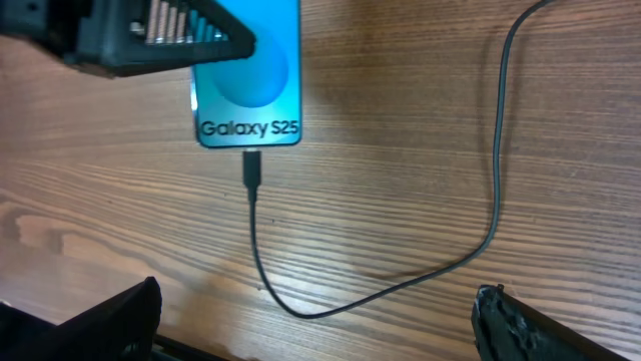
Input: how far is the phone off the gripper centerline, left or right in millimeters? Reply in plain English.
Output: The left/right gap between the gripper fingers and the phone measures 46 millimeters left.
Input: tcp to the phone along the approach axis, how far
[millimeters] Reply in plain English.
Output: Projected onto the approach axis, the distance from the fingertips to the phone comes to 139 millimeters.
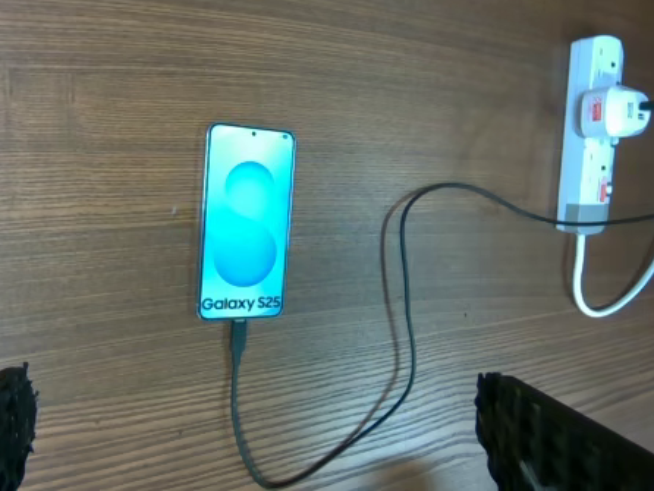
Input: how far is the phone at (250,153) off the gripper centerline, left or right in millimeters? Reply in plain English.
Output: The left/right gap between the gripper fingers and the phone measures 11 millimeters left.
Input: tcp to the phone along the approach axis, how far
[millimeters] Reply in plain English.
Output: Projected onto the approach axis, the distance from the fingertips to the phone comes to 273 millimeters.
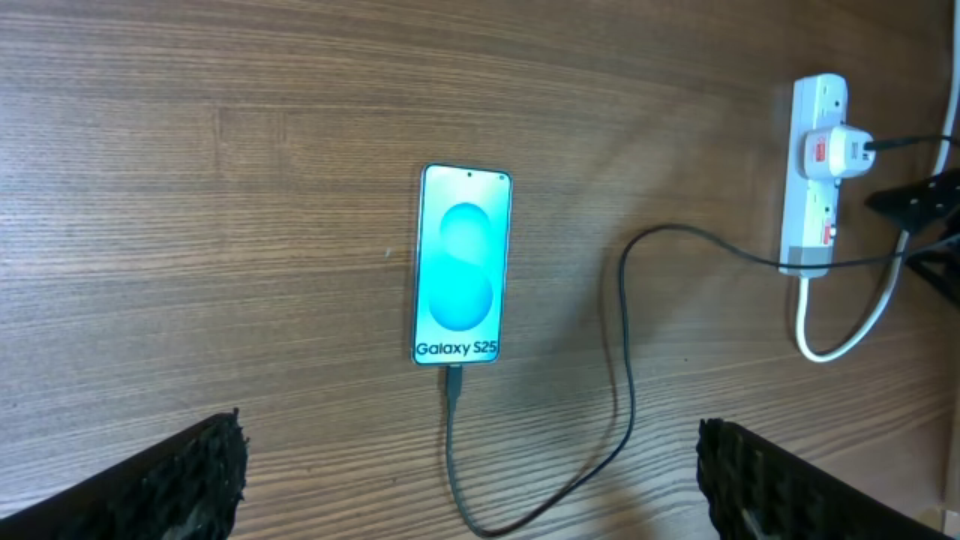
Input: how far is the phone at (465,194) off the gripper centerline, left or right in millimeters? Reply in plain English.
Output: The left/right gap between the gripper fingers and the phone measures 11 millimeters left.
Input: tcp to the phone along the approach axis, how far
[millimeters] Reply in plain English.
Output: Projected onto the approach axis, the distance from the fingertips to the phone comes to 273 millimeters.
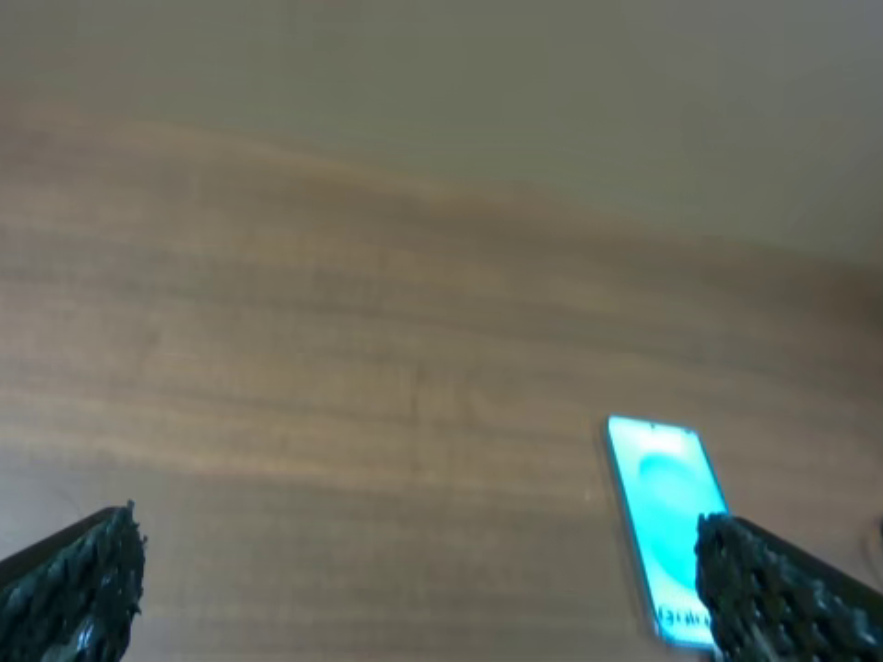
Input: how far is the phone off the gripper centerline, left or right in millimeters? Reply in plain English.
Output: The left/right gap between the gripper fingers and the phone measures 148 millimeters right.
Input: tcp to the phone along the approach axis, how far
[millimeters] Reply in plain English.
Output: Projected onto the approach axis, the distance from the fingertips to the phone comes to 219 millimeters.
